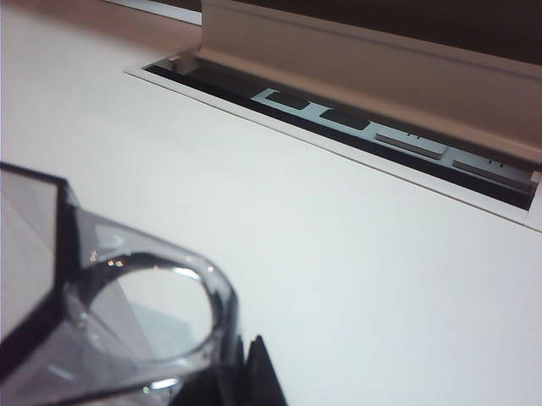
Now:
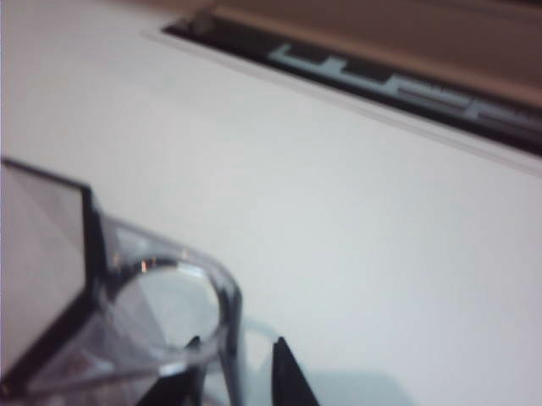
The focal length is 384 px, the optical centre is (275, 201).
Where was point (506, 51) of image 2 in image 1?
[479, 103]
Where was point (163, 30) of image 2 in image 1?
[146, 68]
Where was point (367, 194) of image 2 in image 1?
[348, 238]
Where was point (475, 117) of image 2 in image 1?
[451, 164]
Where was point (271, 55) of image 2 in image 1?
[254, 98]
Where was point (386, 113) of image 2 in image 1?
[365, 158]
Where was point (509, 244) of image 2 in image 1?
[489, 292]
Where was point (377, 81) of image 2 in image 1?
[355, 127]
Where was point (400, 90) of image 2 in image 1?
[377, 136]
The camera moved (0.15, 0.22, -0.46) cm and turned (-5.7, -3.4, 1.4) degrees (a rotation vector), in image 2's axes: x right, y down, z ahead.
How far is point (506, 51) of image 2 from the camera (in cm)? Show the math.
Same point in image 1: (479, 103)
Lens distortion: small
Without the rotation = (479, 103) rotated by (5.7, 3.4, -1.4) degrees = (513, 51)
Parallax in x = 513 - 506 = 7 px, too small to triangulate
Depth ≈ 29.4 cm
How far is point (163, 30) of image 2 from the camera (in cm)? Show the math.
Same point in image 1: (146, 68)
Lens distortion: small
Without the rotation = (146, 68) rotated by (5.7, 3.4, -1.4) degrees = (163, 30)
Parallax in x = 163 - 163 = 0 px, too small to triangulate
Depth ≈ 40.7 cm
